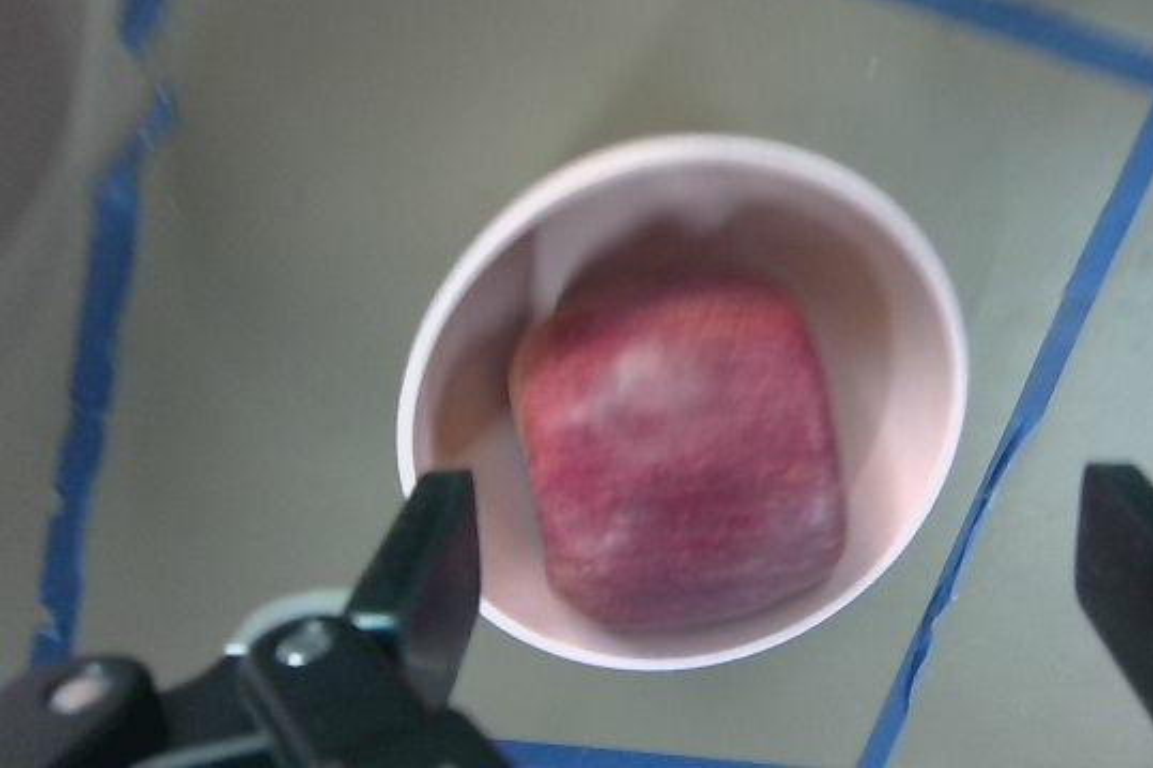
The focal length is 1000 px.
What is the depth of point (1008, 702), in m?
0.327
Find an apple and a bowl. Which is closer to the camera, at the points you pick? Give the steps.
Apple: at (668, 398), depth ≈ 19.3 cm
Bowl: at (773, 210), depth ≈ 23.7 cm
Compare the depths: 19.3 < 23.7
Closer: apple
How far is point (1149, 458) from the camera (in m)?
0.304
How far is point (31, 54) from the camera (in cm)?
20.8
